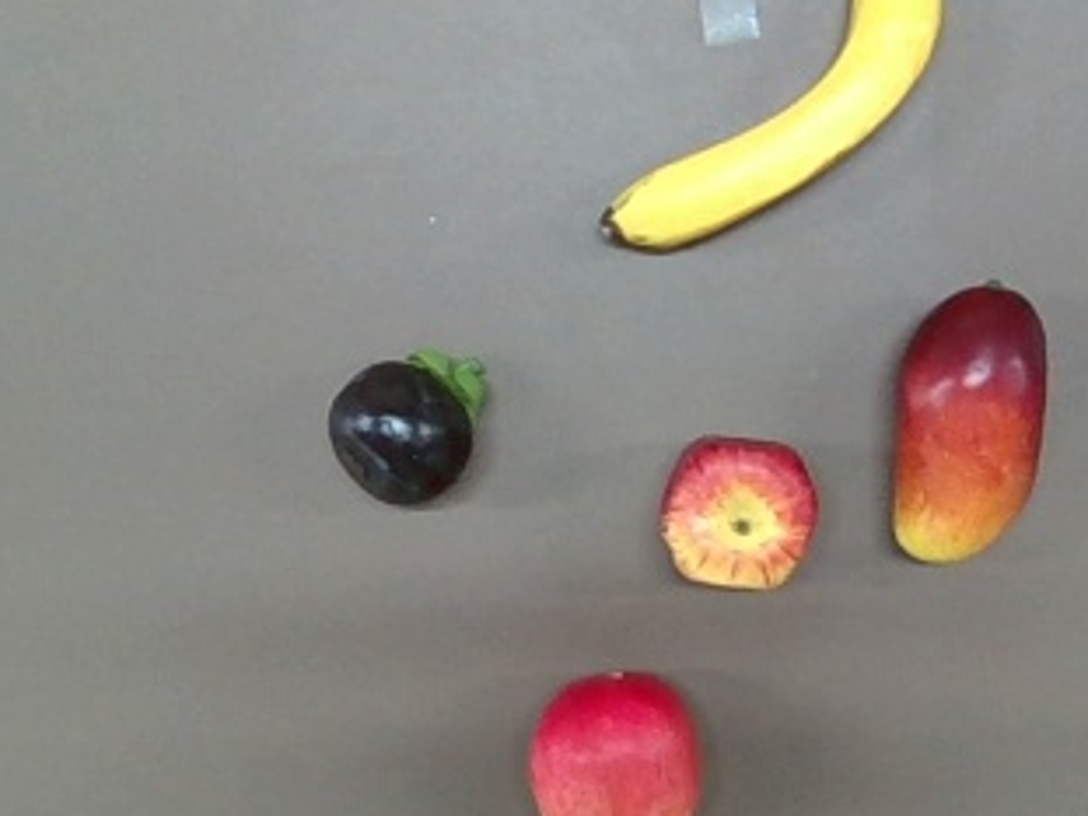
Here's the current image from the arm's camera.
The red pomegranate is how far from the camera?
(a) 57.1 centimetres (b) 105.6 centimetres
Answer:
(a)
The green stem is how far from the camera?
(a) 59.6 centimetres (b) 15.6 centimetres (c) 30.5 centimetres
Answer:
(a)
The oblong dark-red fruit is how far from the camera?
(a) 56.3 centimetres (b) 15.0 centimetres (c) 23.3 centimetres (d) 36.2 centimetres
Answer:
(a)
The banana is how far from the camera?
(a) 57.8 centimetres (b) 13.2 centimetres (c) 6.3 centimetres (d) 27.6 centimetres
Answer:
(a)
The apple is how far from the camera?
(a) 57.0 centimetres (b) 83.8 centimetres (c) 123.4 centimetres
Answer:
(a)
